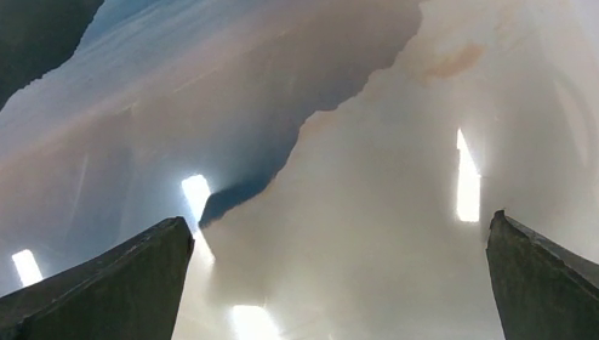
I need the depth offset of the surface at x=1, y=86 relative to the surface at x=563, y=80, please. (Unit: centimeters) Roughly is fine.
The distance from the camera to the surface at x=1, y=86 exceeds that to the surface at x=563, y=80 by 3 cm.
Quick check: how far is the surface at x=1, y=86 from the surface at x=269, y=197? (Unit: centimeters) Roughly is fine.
The surface at x=1, y=86 and the surface at x=269, y=197 are 9 cm apart.
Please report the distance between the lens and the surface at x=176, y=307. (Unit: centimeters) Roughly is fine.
The surface at x=176, y=307 appears at a camera distance of 14 cm.
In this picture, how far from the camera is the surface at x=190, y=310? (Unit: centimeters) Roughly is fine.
In this image, the depth of the surface at x=190, y=310 is roughly 17 cm.
